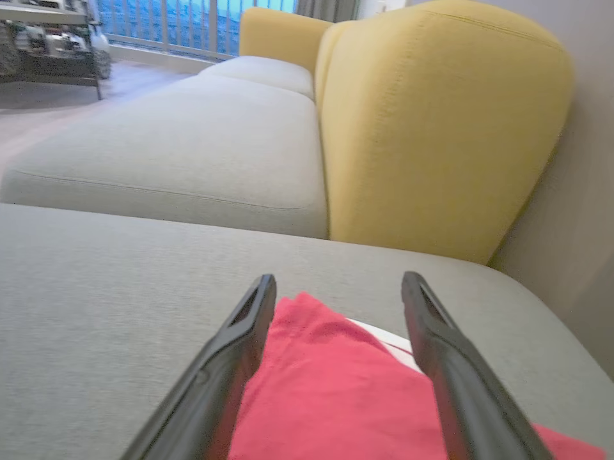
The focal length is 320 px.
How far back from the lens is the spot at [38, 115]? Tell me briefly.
The camera sees the spot at [38, 115] at a depth of 167.8 cm.
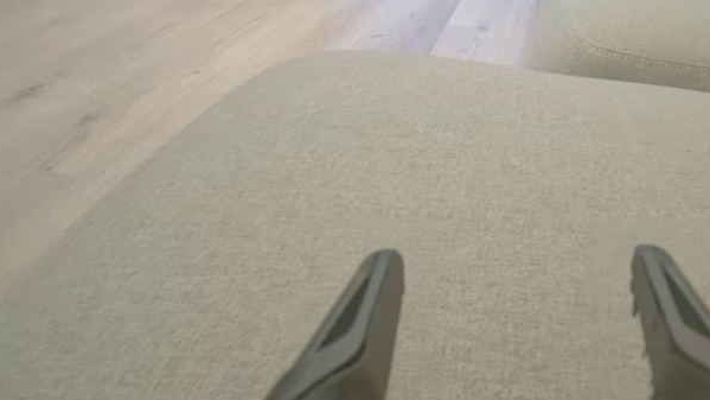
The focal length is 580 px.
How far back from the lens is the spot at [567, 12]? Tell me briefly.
The camera sees the spot at [567, 12] at a depth of 69.9 cm.
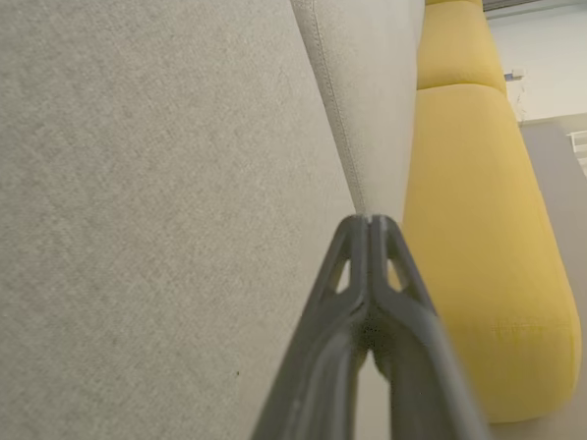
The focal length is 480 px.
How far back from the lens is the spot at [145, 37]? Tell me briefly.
The camera sees the spot at [145, 37] at a depth of 20.7 cm.
